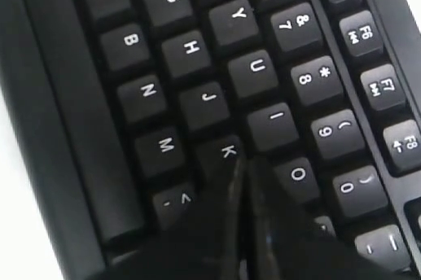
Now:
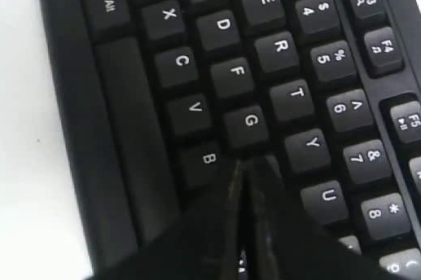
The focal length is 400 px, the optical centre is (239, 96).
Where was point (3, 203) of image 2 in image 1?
out of view
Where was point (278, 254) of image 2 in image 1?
on the gripper
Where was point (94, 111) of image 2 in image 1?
[10, 3]
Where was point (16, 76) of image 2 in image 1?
out of view
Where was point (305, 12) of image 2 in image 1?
out of view
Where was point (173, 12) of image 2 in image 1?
out of view
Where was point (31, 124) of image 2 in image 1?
out of view
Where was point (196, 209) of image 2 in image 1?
on the gripper
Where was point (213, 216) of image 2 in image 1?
on the gripper
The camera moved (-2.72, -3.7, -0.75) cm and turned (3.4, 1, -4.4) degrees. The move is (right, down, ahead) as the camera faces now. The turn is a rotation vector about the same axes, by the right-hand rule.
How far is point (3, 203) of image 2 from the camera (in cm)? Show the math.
In image 1: out of view, so can't triangulate
Estimated depth ≈ 16.5 cm
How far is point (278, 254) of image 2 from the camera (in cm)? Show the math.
In image 1: it moves with the camera, so can't triangulate
Estimated depth ≈ 6.6 cm
